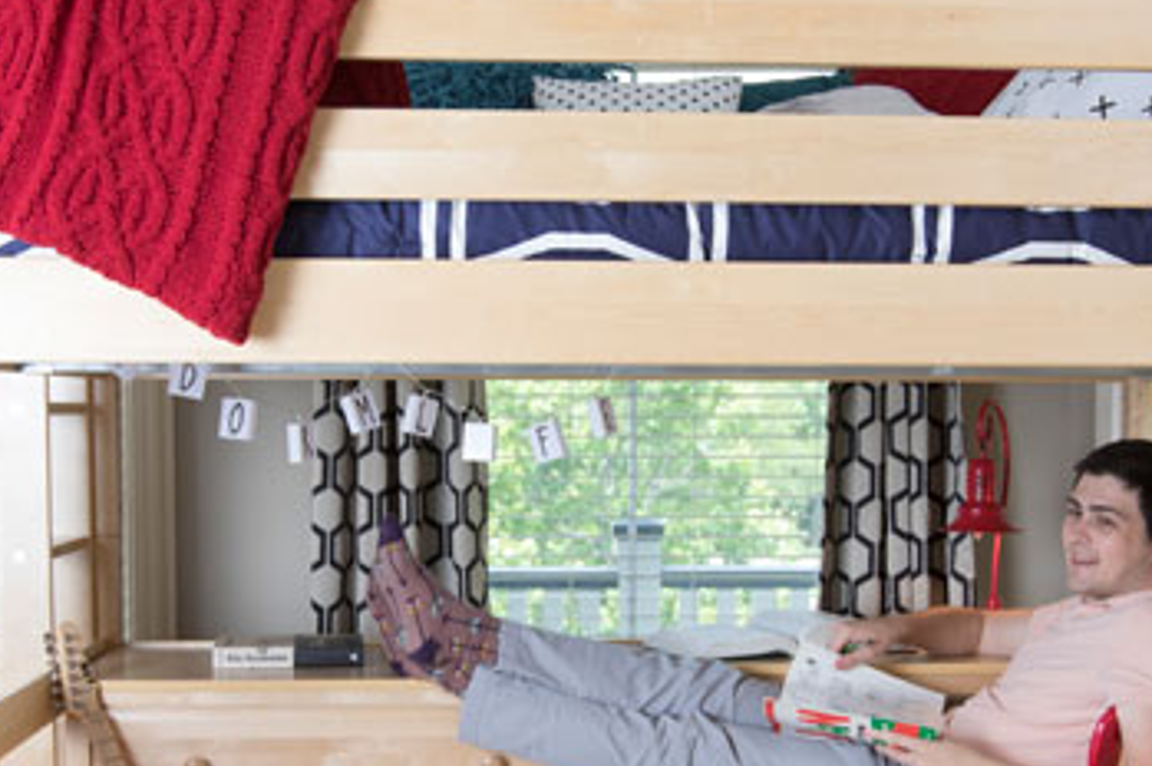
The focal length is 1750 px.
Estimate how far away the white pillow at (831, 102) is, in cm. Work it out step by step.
Opposite edges: (756, 110), (929, 112)
True size ≈ 25.0 cm
Size in the image = √((929 − 756)² + (112 − 110)²) = 173 px
Depth = focal length × true size / size in the image = 1750 × 25.0 / 173 = 252.9 cm
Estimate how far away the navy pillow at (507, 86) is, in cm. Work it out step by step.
Opposite edges: (405, 78), (606, 78)
True size ≈ 30.6 cm
Size in the image = 606 − 405 = 201 px
Depth = focal length × true size / size in the image = 1750 × 30.6 / 201 = 266.4 cm
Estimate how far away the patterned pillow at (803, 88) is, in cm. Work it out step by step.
Opposite edges: (739, 97), (856, 84)
True size ≈ 21.1 cm
Size in the image = √((856 − 739)² + (97 − 84)²) = 118 px
Depth = focal length × true size / size in the image = 1750 × 21.1 / 118 = 312.9 cm
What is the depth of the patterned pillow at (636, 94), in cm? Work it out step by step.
Opposite edges: (532, 94), (741, 94)
True size ≈ 33.0 cm
Size in the image = 741 − 532 = 209 px
Depth = focal length × true size / size in the image = 1750 × 33.0 / 209 = 276.3 cm
